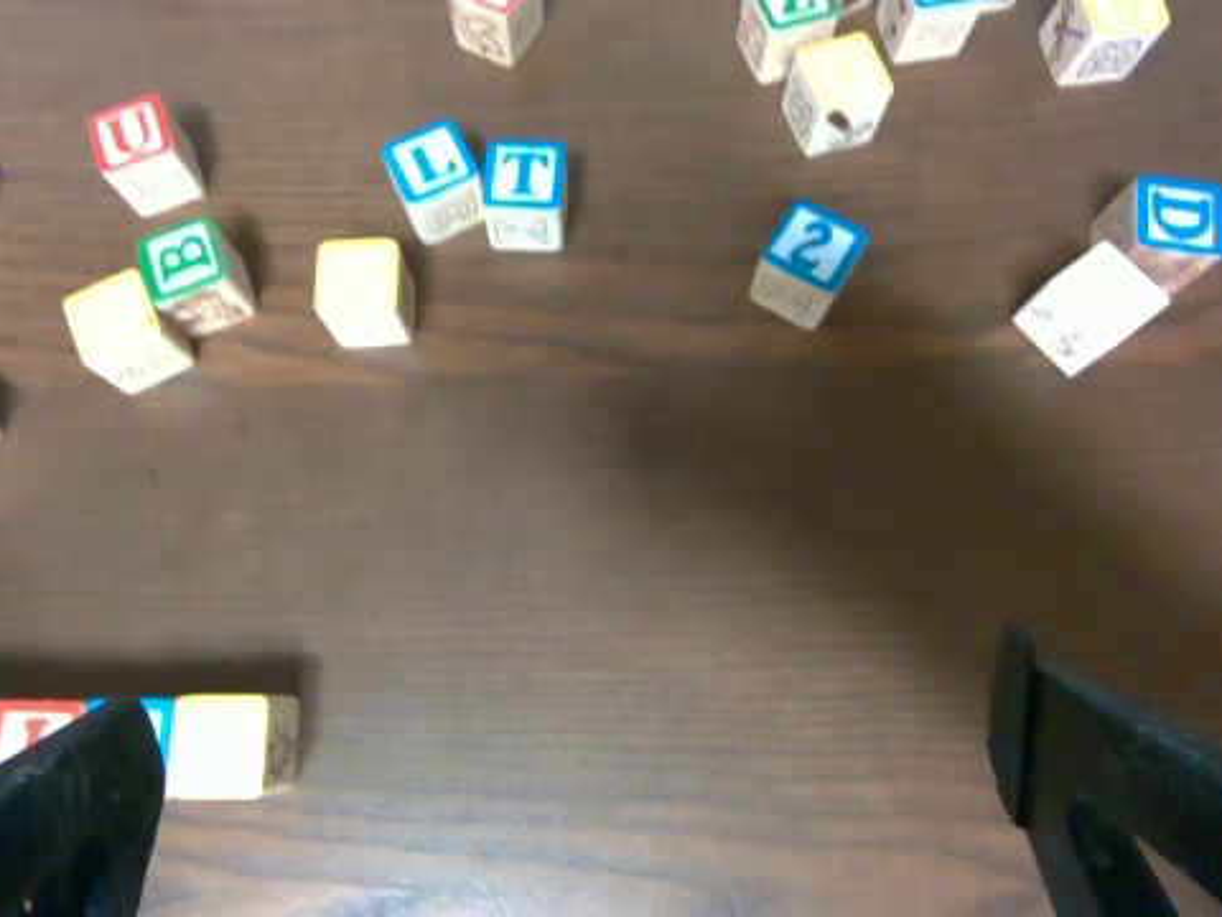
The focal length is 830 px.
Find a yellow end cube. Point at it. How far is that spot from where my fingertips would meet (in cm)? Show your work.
Where the fingertips would meet: pixel (558, 758), depth ≈ 9.5 cm
Yellow end cube: pixel (225, 747), depth ≈ 25.3 cm
Ahead = object depth - fingertip depth = 25.3 - 9.5 = 15.8 cm
Right of the fingertips ≈ -10.3 cm
Down from the fingertips ≈ 5.5 cm
Straight-line distance = sqrt(ahead^2 + right^2 + down^2) = sqrt(15.8^2 + (-10.3)^2 + 5.5^2) = 19.6 cm
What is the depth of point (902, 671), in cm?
27.9
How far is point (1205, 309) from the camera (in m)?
0.31
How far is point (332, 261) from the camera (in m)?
0.30
